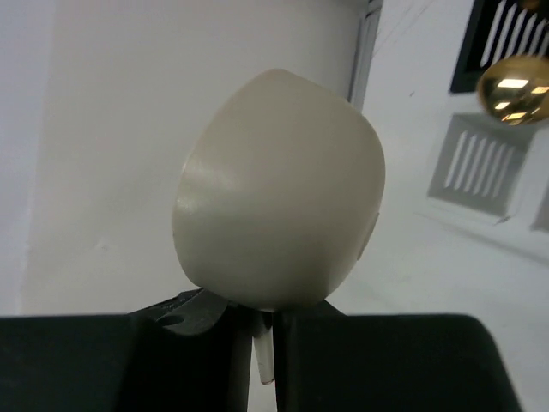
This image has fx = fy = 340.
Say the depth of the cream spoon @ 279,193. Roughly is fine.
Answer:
8 centimeters.
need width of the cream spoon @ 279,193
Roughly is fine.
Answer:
5 centimeters.
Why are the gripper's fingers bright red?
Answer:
They aren't red; they're black.
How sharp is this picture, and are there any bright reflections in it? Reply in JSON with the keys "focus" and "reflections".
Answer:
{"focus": "somewhat soft and blurry", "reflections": "yes, bright highlights on a shiny surface"}
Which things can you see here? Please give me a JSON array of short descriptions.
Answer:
["black gripper fingers", "cream spoon-like object", "shiny gold rounded object", "black slotted object", "white surface"]
